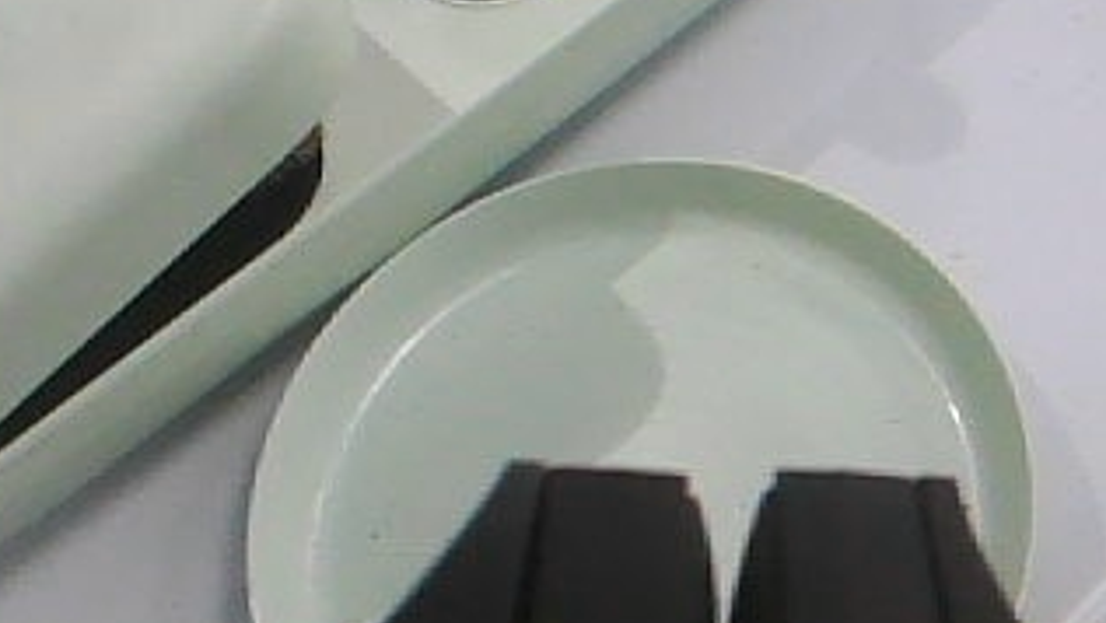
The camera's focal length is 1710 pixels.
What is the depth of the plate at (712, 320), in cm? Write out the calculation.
Real span ≈ 17.8 cm
Edge pixels: (261, 458), (996, 355)
Span in the image = √((996 - 261)² + (458 - 355)²) = 742 px
Depth = focal length × real span / span in the image = 1710 × 17.8 / 742 = 41.0 cm
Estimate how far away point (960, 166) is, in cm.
46.9
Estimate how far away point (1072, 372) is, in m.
0.43
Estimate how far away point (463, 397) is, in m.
0.43
